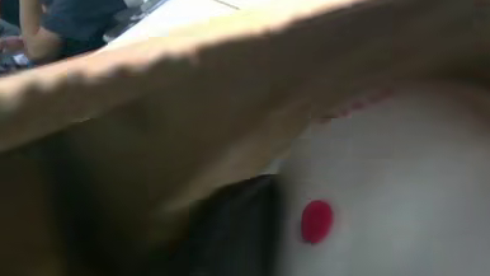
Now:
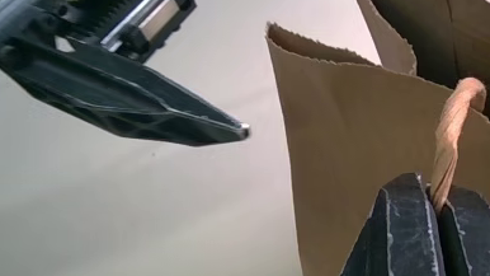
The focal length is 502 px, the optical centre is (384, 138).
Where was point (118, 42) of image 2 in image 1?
out of view
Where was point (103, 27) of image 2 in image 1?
out of view
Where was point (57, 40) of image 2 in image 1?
out of view
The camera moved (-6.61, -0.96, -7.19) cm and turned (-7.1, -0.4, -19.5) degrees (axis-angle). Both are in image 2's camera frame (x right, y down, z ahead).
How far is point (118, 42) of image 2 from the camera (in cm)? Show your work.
Match in image 1: out of view, so can't triangulate
Estimated depth ≈ 15.3 cm
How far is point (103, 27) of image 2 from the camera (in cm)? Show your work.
Match in image 1: out of view, so can't triangulate
Estimated depth ≈ 15.2 cm
